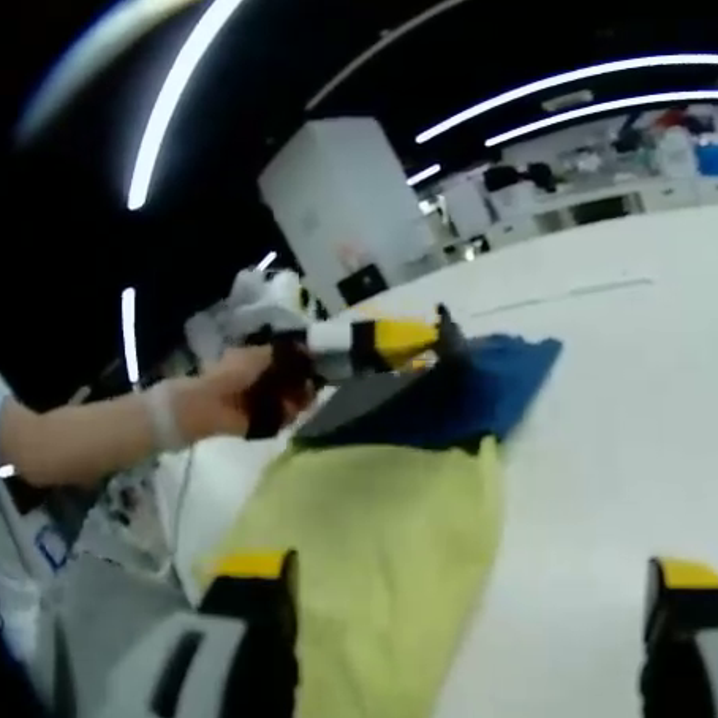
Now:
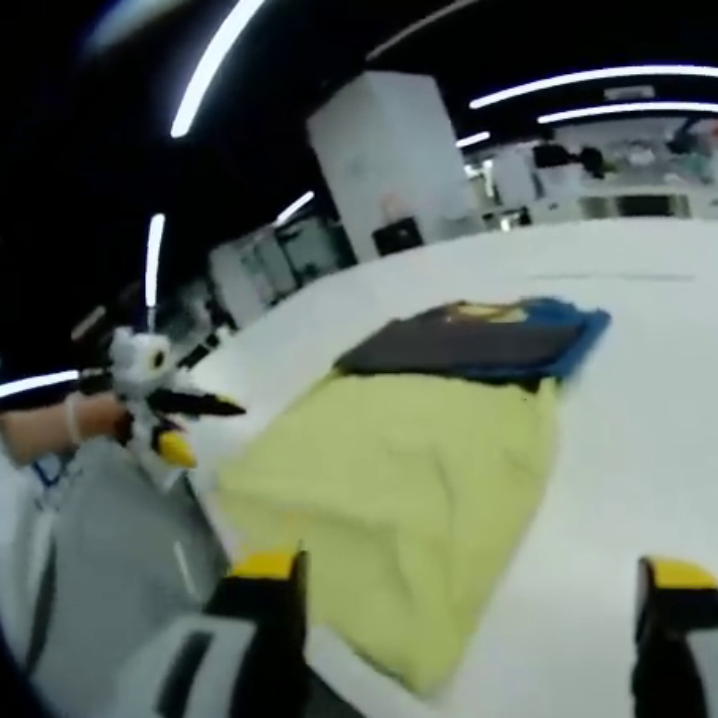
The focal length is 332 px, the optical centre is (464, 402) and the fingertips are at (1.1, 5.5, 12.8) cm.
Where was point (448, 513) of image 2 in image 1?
[390, 604]
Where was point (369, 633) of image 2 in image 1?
out of view
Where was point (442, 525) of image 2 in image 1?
[386, 620]
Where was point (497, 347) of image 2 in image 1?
[438, 406]
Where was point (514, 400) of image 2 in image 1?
[457, 466]
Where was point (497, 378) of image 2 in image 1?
[439, 443]
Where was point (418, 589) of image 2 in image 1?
[366, 688]
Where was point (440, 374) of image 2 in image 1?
[386, 442]
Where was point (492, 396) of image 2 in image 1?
[435, 463]
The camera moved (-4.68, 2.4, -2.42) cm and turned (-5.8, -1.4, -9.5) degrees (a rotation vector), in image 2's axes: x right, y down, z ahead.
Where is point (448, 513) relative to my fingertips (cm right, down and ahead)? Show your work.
In image 1: (390, 604)
Lens distortion: too large to triangulate
Depth by eye ≈ 20.2 cm
Right of the camera ≈ -1.0 cm
Down from the camera ≈ 7.0 cm
Offset = (right, down, depth) - fingertips = (-1.0, 7.0, 20.2) - (1.1, 5.5, 12.8) = (-2.1, 1.5, 7.4) cm
Between the fingers? no
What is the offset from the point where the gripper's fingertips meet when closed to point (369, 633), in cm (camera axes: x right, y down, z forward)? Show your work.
In image 1: out of view, so can't triangulate
Depth by eye ≈ 14.6 cm
Right of the camera ≈ -5.3 cm
Down from the camera ≈ 12.7 cm
Offset = (right, down, depth) - fingertips = (-5.3, 12.7, 14.6) - (1.1, 5.5, 12.8) = (-6.4, 7.2, 1.8) cm
Between the fingers? no
